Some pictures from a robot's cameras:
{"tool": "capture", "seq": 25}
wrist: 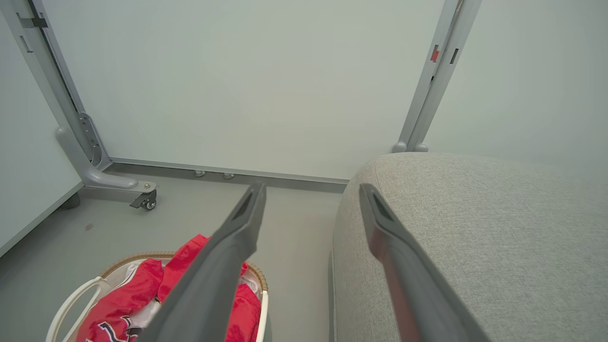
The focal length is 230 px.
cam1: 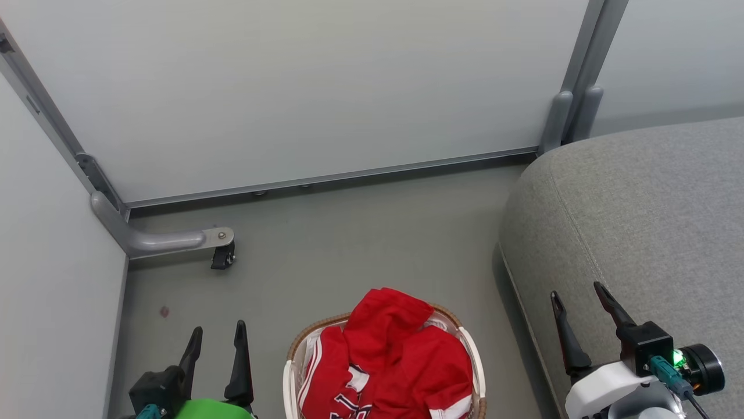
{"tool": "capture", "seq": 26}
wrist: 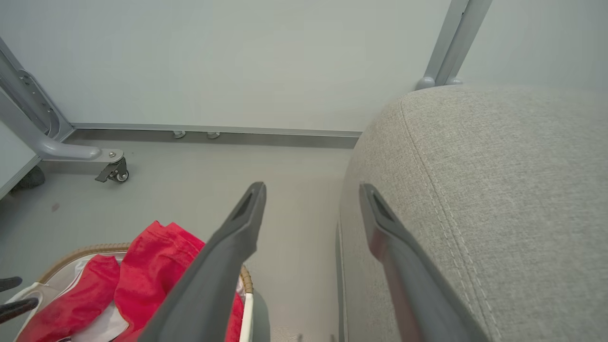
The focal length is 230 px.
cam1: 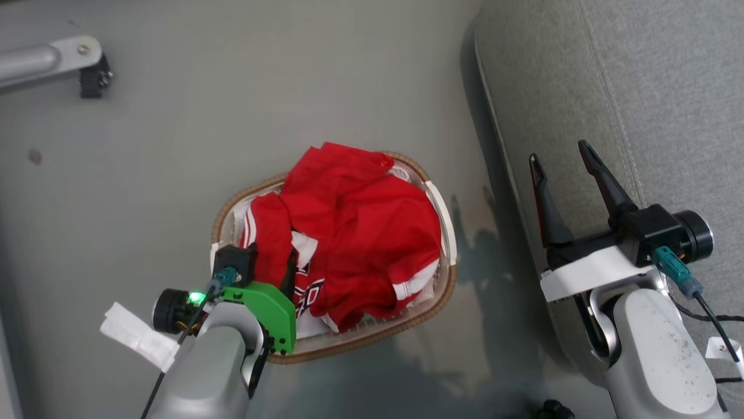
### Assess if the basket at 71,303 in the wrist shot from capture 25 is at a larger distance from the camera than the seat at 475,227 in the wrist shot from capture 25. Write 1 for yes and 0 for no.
1

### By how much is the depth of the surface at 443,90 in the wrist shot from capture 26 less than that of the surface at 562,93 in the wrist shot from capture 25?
0.32 m

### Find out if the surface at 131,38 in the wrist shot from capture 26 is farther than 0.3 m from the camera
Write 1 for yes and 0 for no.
1

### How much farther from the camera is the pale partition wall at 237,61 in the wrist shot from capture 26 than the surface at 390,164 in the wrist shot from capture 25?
0.11 m

